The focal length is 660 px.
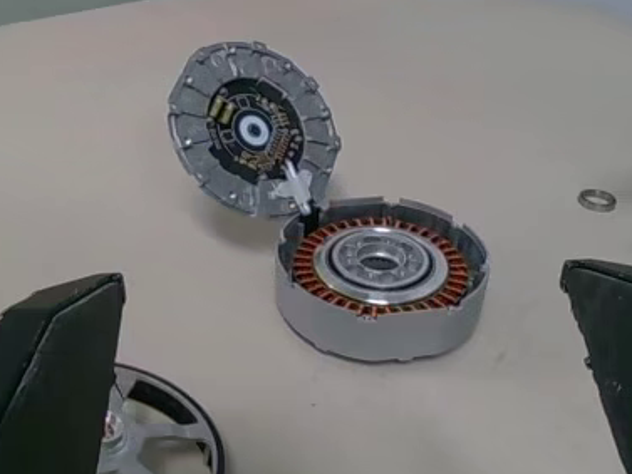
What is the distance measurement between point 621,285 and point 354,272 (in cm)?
17.5

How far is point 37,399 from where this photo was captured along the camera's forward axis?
6.8 cm

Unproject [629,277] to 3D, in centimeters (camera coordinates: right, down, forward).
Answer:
(4.2, 0.5, 9.2)

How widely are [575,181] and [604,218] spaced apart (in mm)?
37

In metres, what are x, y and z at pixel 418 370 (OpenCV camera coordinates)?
(0.038, 0.050, 0.253)

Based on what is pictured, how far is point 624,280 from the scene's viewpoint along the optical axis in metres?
0.09

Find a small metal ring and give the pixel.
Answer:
[595, 200]

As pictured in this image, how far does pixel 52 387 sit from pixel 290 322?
0.19m

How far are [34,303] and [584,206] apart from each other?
0.32 meters

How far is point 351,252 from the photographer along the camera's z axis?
0.28 m

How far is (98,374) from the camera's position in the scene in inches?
3.51

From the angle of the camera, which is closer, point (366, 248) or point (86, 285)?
point (86, 285)

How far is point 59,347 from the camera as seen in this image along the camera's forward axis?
0.07 m

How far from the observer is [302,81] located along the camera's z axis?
1.028ft

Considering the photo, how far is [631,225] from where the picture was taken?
1.118ft

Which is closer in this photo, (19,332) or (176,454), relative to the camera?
(19,332)

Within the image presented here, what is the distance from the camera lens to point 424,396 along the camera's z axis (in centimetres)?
24.4

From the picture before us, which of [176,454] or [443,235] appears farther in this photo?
[443,235]
